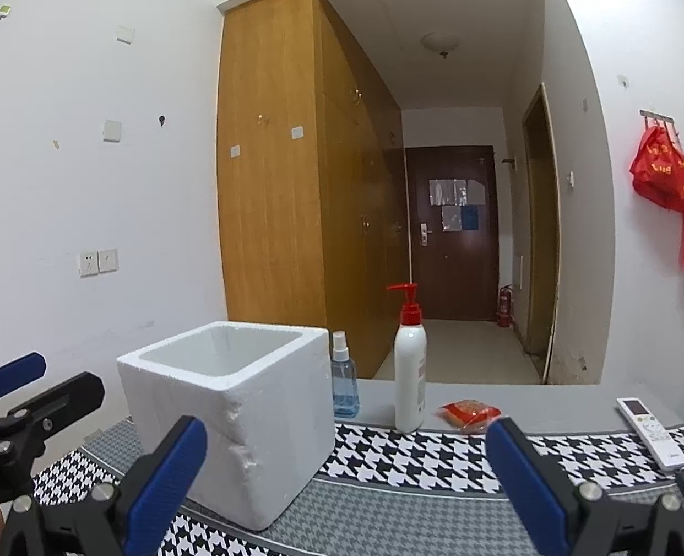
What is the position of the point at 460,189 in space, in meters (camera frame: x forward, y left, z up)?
(3.634, -1.343, 1.048)

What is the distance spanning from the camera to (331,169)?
1.642m

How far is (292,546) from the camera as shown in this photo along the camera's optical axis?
0.754ft

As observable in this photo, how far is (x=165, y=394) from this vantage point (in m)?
0.257

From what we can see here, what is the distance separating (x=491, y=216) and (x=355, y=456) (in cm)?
371.5

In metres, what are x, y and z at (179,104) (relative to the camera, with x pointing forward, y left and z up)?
(1.366, 0.786, 0.880)

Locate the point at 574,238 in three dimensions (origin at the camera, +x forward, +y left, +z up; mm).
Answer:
(1498, -1239, 252)

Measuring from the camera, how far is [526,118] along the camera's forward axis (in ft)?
7.276

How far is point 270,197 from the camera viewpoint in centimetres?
159.0

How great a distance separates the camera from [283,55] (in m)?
1.463

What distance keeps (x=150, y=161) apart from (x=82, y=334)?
775 millimetres

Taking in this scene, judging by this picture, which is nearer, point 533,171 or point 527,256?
point 533,171

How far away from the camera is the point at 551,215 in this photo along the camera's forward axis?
7.635 ft

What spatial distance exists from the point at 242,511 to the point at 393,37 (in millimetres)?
2815

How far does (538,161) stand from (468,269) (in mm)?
1665

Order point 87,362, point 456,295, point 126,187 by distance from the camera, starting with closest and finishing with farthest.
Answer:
1. point 87,362
2. point 126,187
3. point 456,295

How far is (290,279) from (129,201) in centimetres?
83.9

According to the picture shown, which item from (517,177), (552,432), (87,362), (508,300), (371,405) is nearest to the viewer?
(552,432)

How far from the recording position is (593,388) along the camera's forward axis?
45.6 cm

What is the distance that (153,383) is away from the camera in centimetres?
26.2

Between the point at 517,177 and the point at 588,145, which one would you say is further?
the point at 517,177

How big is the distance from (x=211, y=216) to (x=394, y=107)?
8.640 feet

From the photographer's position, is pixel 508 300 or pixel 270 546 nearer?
pixel 270 546
